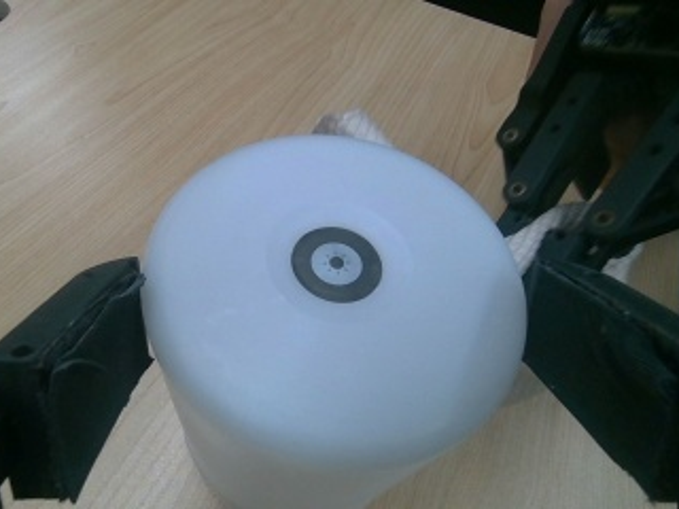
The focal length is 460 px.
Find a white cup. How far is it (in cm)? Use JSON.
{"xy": [336, 293], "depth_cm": 8.2}
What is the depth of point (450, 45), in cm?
38.6
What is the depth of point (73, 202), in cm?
25.3
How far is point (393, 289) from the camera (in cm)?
8.3
